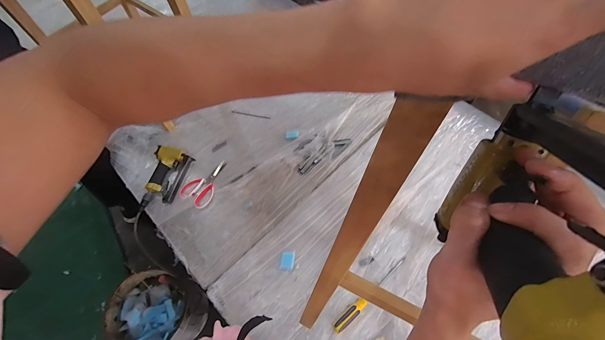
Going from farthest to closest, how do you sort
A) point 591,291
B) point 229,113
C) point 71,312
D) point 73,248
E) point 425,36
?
point 73,248 > point 71,312 > point 229,113 > point 425,36 > point 591,291

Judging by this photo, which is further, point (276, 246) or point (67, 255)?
point (67, 255)

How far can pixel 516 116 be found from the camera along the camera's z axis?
0.672 ft

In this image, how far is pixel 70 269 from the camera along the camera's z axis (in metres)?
1.35

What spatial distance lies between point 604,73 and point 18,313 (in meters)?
1.94

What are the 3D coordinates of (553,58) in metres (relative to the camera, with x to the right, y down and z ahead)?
(0.157, -0.070, 0.170)

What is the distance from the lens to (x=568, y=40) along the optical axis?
0.15 m

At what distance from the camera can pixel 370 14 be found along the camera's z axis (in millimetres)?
145

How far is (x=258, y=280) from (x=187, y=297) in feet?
1.68

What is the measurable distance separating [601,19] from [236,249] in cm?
84.3

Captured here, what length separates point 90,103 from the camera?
19.4cm

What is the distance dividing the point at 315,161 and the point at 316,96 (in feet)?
1.03

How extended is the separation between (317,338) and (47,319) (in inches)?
52.01

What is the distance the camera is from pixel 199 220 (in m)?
0.88

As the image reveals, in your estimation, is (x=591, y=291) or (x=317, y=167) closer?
(x=591, y=291)

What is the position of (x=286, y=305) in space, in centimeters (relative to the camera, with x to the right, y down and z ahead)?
(-4.4, 37.9, 75.6)

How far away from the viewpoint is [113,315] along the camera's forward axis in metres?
1.01

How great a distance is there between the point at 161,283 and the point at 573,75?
4.333 ft

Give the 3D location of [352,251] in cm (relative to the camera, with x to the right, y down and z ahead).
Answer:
(6.9, 11.2, 37.4)

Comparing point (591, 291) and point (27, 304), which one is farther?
point (27, 304)

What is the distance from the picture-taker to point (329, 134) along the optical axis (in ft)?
3.29

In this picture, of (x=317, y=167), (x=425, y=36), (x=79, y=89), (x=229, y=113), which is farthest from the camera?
(x=229, y=113)

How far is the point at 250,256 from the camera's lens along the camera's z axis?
2.701ft
